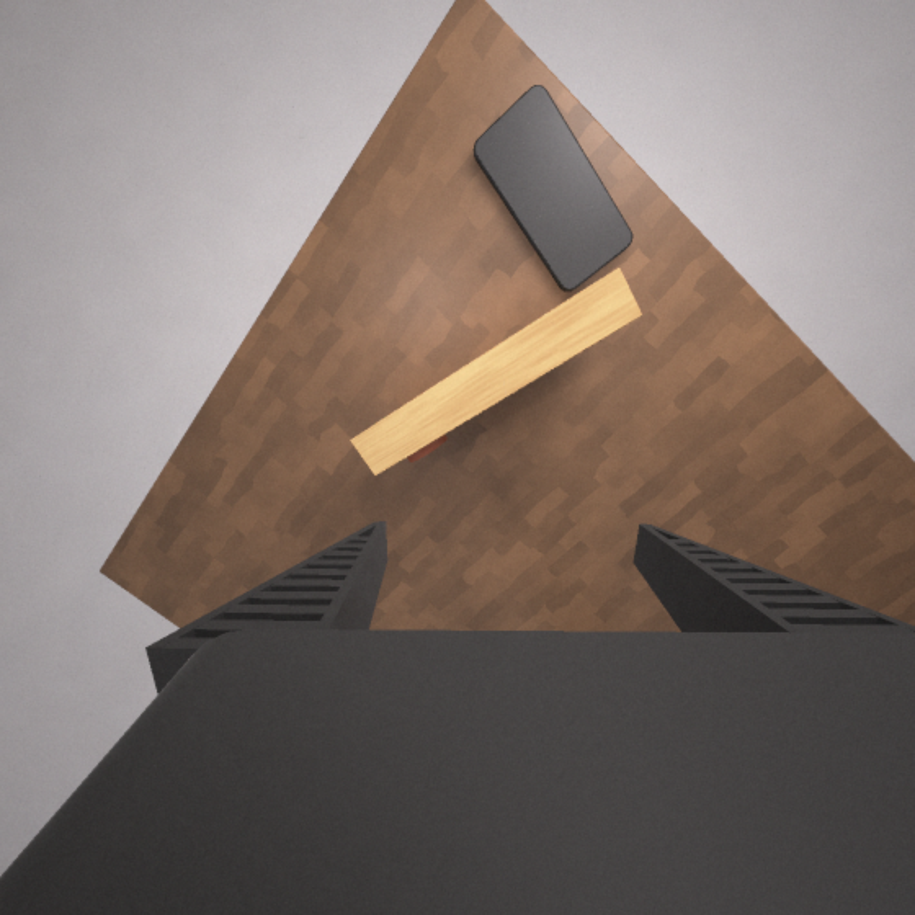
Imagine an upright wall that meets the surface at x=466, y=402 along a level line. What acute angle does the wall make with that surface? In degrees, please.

90 degrees

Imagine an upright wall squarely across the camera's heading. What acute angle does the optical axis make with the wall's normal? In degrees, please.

72 degrees

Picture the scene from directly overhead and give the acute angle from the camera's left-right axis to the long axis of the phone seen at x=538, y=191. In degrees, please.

52 degrees

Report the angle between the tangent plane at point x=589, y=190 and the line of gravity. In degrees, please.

90 degrees

